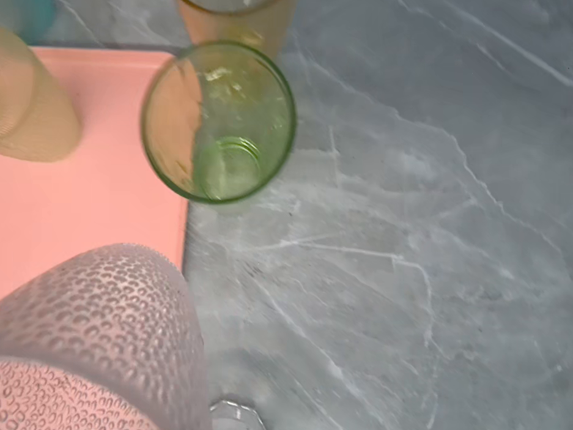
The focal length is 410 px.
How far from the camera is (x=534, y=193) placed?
37.5cm

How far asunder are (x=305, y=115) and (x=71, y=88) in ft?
0.694

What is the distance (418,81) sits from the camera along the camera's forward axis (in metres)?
0.379

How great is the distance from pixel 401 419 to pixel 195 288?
7.56 inches

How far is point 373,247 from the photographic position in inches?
14.14

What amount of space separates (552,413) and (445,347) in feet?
0.293

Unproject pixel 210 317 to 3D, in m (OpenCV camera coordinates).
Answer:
(-0.066, 0.081, 0.341)

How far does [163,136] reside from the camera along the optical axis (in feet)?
0.756

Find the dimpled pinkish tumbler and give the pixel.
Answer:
[22, 429]

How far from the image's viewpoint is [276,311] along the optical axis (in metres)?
0.347

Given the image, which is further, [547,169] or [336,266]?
[547,169]

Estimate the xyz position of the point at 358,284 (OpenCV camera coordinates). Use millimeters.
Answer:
(56, 54, 355)

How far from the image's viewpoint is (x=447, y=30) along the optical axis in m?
0.386

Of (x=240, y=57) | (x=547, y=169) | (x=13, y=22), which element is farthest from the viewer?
(x=547, y=169)

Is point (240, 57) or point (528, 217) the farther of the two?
point (528, 217)

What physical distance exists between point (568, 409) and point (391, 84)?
0.276 meters

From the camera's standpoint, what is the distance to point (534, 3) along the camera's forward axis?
394 mm

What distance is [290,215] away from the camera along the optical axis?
357mm
